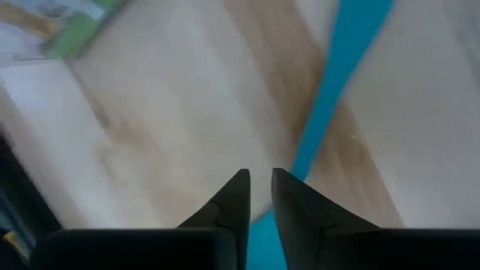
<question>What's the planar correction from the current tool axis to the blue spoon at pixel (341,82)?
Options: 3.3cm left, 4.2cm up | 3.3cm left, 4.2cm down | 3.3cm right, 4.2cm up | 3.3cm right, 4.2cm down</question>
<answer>3.3cm right, 4.2cm up</answer>
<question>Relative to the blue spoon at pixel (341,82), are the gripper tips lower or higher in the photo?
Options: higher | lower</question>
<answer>lower</answer>
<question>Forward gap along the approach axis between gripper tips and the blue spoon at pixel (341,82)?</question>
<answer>0.9cm</answer>
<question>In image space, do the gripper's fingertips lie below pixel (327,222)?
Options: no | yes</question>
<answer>no</answer>
